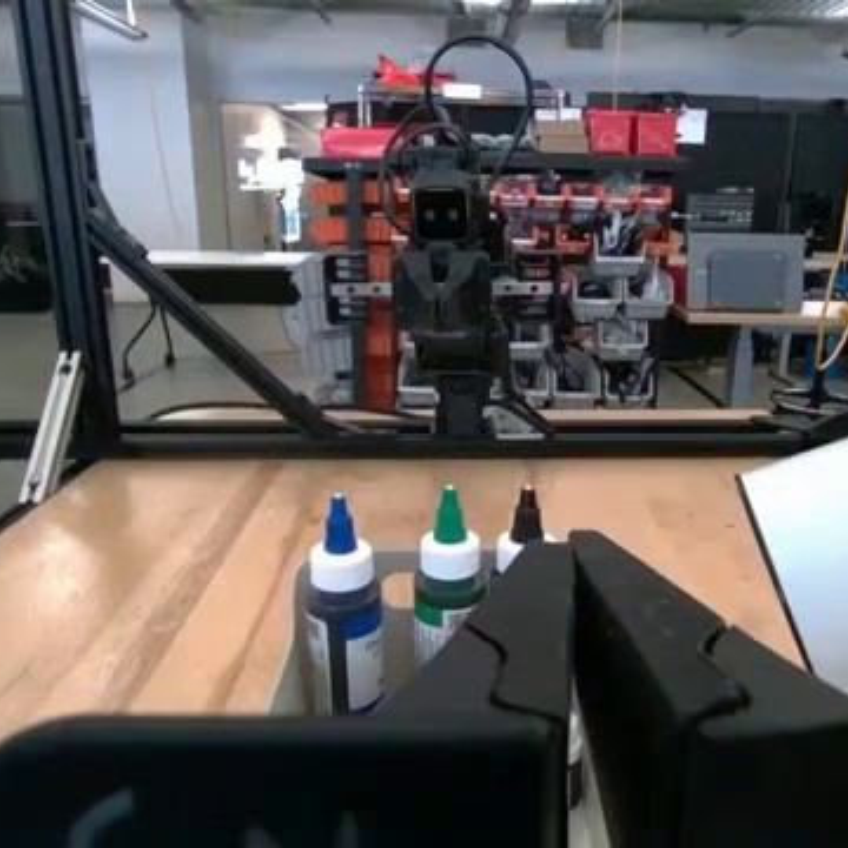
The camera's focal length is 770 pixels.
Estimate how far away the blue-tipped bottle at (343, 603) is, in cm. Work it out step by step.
True span ≈ 3.0 cm
Opposite edges: (307, 603), (380, 603)
Span in pixels = 380 - 307 = 73 px
Distance = focal length · true span / span in pixels = 770 · 3.0 / 73 = 31.6 cm
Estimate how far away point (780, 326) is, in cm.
222.6
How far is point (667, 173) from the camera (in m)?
2.26
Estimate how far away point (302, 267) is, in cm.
274.6
